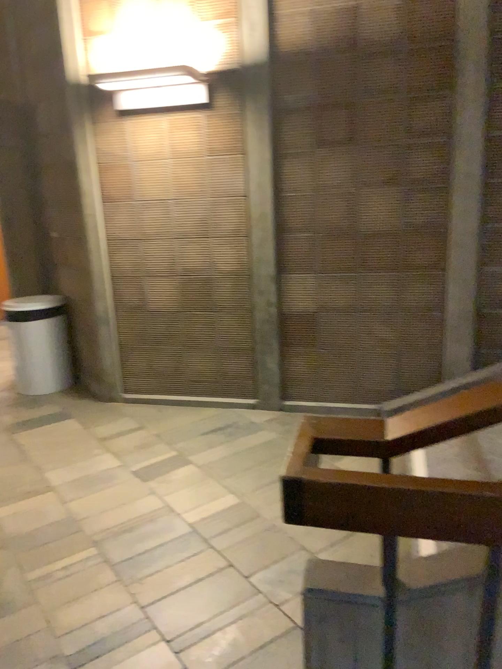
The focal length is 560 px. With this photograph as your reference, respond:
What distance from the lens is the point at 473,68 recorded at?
302 cm

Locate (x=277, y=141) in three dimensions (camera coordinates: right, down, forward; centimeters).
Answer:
(17, -114, 342)

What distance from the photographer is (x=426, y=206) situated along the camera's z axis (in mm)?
3285

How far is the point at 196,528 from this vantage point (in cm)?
255

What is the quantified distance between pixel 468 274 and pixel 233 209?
1502 millimetres

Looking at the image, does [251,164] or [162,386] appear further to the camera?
[162,386]

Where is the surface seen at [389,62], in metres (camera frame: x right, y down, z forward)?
(0.79, -1.49, 3.14)

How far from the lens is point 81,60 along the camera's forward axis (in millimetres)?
3539

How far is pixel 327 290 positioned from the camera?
3.56 m

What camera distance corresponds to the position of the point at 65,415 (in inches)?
156

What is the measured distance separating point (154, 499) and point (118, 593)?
0.67 meters

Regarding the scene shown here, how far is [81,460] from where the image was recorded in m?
3.26

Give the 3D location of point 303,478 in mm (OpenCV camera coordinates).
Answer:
(110, 312, 1147)

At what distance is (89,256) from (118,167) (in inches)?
26.8

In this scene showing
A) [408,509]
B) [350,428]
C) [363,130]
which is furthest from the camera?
[363,130]

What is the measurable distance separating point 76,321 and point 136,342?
660mm

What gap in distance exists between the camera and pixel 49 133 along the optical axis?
4.24 m

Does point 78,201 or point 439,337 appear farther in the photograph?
point 78,201

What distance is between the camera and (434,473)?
2.76 m

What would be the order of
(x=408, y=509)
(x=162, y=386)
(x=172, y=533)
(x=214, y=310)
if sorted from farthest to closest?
1. (x=162, y=386)
2. (x=214, y=310)
3. (x=172, y=533)
4. (x=408, y=509)

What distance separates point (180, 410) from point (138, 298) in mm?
847

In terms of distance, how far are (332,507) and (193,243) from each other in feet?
9.10

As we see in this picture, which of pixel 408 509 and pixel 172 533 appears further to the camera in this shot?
pixel 172 533
